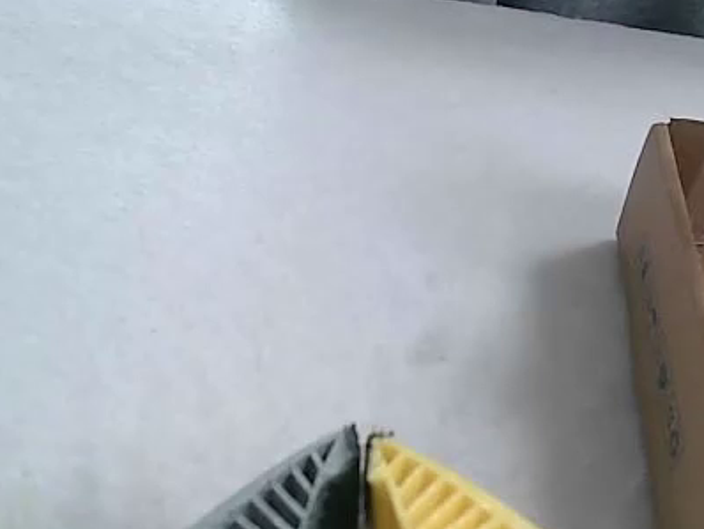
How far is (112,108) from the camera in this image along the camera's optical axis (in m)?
0.342

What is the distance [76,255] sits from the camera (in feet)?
0.922

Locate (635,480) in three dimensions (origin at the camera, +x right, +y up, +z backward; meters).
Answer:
(0.082, -0.062, -0.224)

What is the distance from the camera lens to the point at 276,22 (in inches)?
15.78

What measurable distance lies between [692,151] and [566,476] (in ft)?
0.407

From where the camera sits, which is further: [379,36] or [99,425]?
[379,36]

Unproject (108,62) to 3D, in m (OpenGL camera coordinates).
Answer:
(-0.107, 0.089, -0.367)

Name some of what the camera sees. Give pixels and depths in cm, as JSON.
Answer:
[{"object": "box", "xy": [665, 374], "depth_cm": 22.1}]

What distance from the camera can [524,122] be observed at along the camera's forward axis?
35.1 cm

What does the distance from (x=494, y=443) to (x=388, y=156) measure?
140 millimetres

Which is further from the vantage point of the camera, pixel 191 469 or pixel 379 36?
pixel 379 36

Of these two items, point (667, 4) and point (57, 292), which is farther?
point (667, 4)

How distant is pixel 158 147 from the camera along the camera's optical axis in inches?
12.82

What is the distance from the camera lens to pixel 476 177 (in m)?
0.322

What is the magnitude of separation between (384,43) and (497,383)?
208mm

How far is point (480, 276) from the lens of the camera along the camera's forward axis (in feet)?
0.923

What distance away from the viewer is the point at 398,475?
0.393ft

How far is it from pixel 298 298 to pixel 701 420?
135mm
